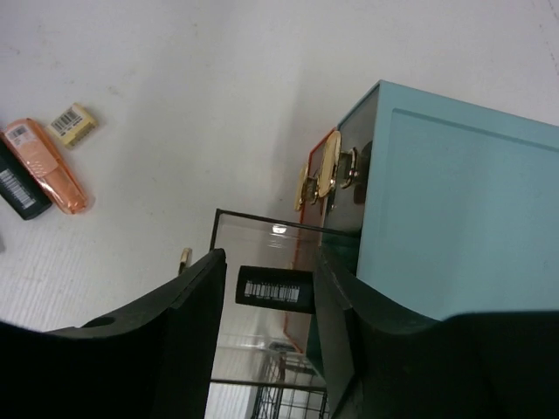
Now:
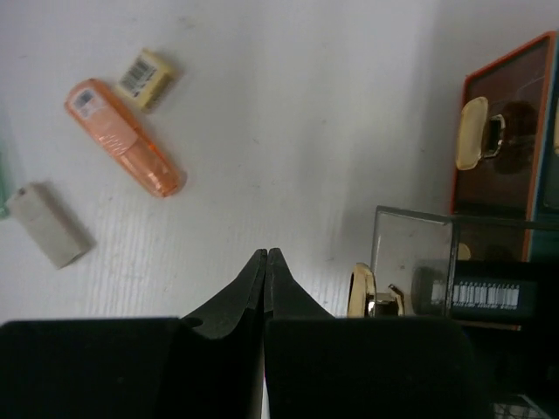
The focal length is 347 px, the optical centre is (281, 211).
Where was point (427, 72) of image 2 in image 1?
[285, 146]
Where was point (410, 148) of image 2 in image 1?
[270, 197]
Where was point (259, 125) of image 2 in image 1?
[158, 168]
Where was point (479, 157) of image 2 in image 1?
[301, 202]
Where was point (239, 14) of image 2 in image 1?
[153, 90]
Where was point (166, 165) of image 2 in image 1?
[78, 189]
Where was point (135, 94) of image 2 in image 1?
[62, 134]
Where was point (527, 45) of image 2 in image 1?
[328, 134]
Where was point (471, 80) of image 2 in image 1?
[311, 154]
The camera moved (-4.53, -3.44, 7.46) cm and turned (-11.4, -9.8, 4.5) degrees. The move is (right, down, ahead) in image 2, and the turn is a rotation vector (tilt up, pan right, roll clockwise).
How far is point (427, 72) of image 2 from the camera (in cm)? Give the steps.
Match in image 1: (285, 146)
Lens distortion: small
With the camera's turn undone = (285, 146) rotated by (11.4, 9.8, -4.5) degrees = (339, 66)
Shift in x = 339 − 427 = -88 px
Pixels from centre = 339 − 281 = 58 px
Depth = (focal length × move right − pixels from centre × move ahead) / shift = (347 × (-4.53) − 58 × 7.46) / (-88) = (-1571.91 − 432.68) / (-88) = -2004.59 / (-88) = 22.8 cm
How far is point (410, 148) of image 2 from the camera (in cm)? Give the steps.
Match in image 1: (270, 197)
Lens distortion: small
With the camera's turn undone = (270, 197) rotated by (11.4, 9.8, -4.5) degrees = (326, 124)
Shift in x = 326 − 410 = -84 px
Pixels from centre = 326 − 281 = 45 px
Depth = (focal length × move right − pixels from centre × move ahead) / shift = (347 × (-4.53) − 45 × 7.46) / (-84) = (-1571.91 − 335.7) / (-84) = -1907.61 / (-84) = 22.7 cm
